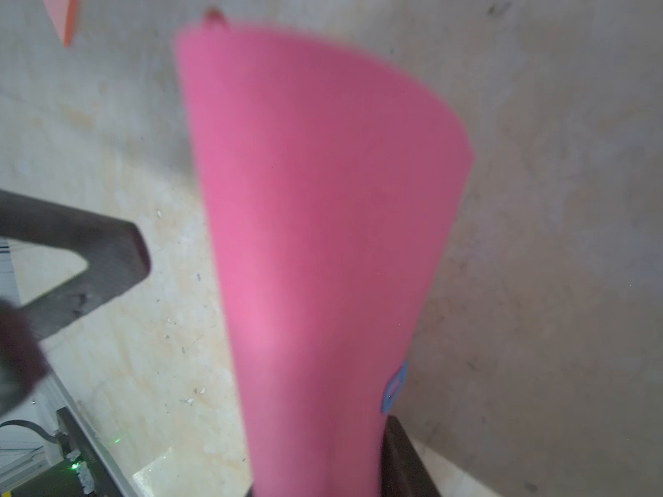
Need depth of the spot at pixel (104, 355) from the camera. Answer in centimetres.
26.7 centimetres
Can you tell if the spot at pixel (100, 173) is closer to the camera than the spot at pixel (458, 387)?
Nope
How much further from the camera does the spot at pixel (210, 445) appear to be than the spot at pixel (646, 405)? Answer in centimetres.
12.0 centimetres
